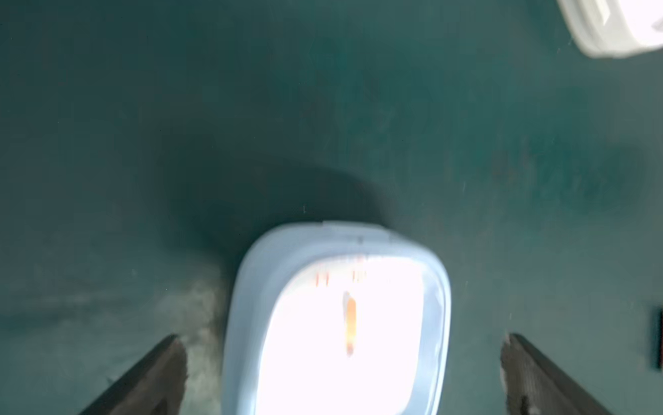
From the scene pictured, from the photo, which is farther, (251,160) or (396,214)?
(396,214)

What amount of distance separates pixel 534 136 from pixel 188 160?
0.637 ft

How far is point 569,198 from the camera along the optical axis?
0.215 metres

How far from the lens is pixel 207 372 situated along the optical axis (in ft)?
0.503

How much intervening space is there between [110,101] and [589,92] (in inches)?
10.66

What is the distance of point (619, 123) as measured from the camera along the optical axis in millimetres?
225

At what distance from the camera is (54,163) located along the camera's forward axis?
0.411ft

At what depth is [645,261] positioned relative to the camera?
0.250 m

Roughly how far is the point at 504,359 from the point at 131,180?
5.52 inches

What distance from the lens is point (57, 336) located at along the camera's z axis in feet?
0.439

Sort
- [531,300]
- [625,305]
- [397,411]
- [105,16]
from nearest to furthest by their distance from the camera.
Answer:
[105,16], [397,411], [531,300], [625,305]

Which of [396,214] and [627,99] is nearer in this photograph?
[396,214]

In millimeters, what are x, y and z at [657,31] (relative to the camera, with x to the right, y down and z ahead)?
(186, -94, 176)

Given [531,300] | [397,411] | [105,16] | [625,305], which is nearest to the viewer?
[105,16]

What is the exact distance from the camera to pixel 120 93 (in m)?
0.128

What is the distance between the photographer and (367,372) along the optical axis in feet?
0.486

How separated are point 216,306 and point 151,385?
6.7cm

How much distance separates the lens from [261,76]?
14.4cm

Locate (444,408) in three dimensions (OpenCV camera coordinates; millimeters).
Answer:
(64, 105, 200)

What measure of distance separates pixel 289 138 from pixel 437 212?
8.9 centimetres

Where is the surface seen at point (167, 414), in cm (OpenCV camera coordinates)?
(-4.1, 4.8, 9.1)

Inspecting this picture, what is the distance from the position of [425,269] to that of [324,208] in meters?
0.052

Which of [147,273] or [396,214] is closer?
[147,273]
